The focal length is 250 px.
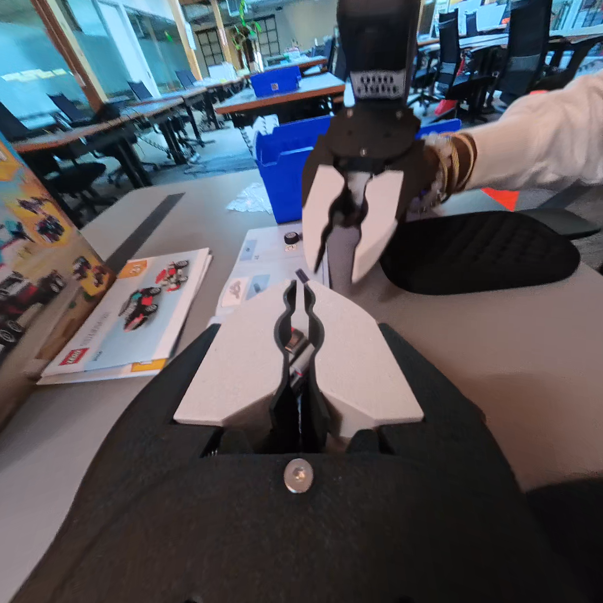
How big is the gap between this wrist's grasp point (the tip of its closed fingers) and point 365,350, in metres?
0.07

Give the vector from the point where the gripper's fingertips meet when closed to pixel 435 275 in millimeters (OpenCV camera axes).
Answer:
(132, -16, 104)

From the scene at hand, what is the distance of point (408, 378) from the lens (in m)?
0.07

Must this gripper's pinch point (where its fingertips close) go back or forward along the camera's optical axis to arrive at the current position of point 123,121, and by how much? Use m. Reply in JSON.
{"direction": "forward", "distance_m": 2.147}

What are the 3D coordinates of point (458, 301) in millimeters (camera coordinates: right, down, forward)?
(151, 0, 244)

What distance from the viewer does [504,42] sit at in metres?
2.47

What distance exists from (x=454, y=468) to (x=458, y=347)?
0.594ft

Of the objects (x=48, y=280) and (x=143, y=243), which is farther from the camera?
(x=143, y=243)

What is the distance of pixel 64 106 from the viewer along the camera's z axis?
2.88 m

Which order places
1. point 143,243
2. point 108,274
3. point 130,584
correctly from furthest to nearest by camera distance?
1. point 143,243
2. point 108,274
3. point 130,584

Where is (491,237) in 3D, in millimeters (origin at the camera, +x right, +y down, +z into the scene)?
(206, -69, 274)

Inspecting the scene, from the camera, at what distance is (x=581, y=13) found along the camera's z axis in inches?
142.00

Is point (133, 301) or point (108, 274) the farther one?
point (108, 274)

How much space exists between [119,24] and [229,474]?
745.2 centimetres

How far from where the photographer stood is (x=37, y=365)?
0.24m

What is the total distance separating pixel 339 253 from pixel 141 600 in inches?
12.61

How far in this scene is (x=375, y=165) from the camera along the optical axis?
208 millimetres

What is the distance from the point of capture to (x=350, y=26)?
145mm

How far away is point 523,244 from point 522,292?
55 millimetres

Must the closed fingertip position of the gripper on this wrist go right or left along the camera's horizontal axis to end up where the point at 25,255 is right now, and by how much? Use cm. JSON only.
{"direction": "left", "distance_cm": 26.8}

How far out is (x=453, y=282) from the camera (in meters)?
0.24

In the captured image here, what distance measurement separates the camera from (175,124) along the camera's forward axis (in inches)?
142.77

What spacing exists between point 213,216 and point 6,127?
3006mm

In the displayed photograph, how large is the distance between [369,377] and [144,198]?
0.75 m

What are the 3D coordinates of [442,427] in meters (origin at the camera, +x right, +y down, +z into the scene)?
(0.034, 0.031, 0.061)

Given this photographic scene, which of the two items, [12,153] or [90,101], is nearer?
[12,153]

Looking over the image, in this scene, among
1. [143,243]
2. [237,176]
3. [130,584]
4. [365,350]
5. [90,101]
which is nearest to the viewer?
[130,584]
